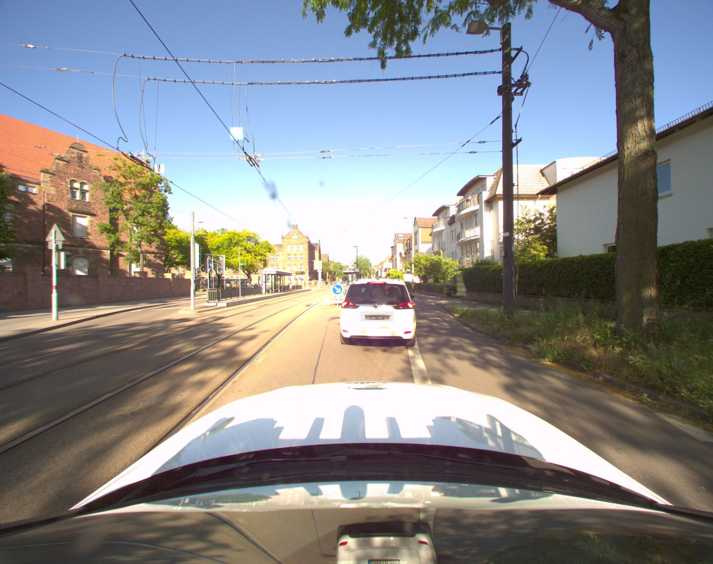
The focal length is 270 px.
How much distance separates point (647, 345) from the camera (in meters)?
4.13

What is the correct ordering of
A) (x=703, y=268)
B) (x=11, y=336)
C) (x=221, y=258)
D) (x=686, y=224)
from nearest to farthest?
(x=703, y=268) < (x=11, y=336) < (x=686, y=224) < (x=221, y=258)

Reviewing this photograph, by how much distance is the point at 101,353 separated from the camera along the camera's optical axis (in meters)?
6.26

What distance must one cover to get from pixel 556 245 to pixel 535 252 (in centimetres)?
285

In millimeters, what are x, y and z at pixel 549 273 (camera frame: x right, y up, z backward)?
(7641, 297, -10851)

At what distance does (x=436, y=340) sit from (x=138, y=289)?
28.4m

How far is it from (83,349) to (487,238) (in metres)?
26.5

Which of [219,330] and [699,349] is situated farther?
[219,330]

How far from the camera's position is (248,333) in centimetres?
834

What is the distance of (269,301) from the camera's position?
24.1 metres

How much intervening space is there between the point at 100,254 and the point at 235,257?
21220mm

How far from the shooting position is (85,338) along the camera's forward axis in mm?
8165

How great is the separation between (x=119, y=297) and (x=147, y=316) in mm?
13062

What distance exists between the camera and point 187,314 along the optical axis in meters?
13.7

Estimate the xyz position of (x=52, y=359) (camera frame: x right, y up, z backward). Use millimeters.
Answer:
(-6821, -1719, -5886)

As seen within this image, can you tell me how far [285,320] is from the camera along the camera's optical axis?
11060mm

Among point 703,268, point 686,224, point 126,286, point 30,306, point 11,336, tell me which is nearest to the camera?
point 703,268

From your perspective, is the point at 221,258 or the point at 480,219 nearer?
the point at 480,219

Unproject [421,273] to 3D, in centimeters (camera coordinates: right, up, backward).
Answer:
(784, 94, -3487)

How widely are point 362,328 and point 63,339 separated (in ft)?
29.5

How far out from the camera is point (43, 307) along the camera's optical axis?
1596 cm

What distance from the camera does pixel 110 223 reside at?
33.4 metres

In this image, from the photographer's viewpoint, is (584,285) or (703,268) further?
(584,285)
